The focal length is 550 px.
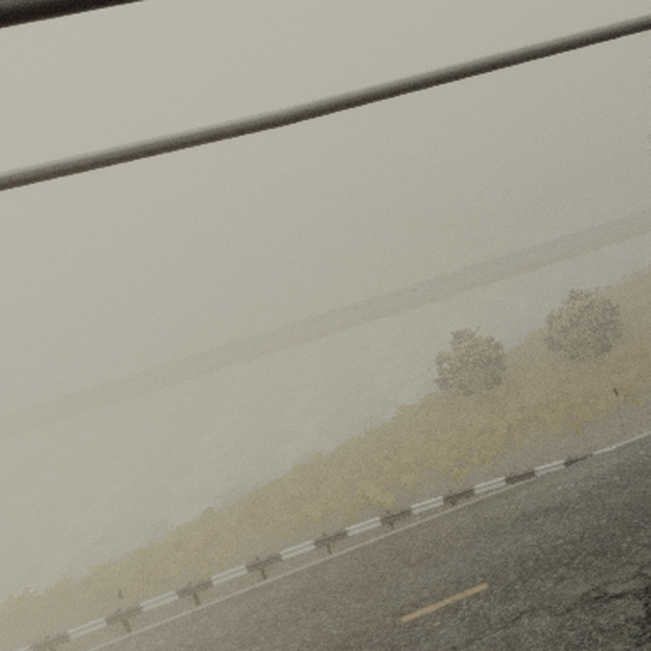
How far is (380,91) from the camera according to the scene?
2.68 m

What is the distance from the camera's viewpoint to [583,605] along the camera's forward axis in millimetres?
11508

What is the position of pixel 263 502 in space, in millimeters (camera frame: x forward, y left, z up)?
(21565, 2151, -6716)

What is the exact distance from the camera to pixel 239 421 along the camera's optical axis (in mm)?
32992

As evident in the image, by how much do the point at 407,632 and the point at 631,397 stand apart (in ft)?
40.6

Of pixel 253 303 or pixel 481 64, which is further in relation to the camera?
pixel 253 303

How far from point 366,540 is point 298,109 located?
1631 centimetres

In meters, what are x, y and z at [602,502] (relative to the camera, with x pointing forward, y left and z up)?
(14.25, -7.67, -4.90)

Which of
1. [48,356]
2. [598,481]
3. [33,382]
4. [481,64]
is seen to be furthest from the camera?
[48,356]

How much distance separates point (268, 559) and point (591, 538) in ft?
29.6

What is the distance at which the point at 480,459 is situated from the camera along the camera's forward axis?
18691 mm

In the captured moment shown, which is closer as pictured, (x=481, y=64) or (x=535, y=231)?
(x=481, y=64)

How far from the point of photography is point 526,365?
25.1 m

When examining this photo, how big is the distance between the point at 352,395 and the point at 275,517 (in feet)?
37.4

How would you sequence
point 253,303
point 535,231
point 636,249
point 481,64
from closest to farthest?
point 481,64, point 636,249, point 535,231, point 253,303

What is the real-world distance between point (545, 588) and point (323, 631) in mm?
5513

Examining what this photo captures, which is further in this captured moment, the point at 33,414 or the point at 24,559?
the point at 33,414

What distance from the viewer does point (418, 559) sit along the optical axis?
15006mm

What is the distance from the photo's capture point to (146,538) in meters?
23.1
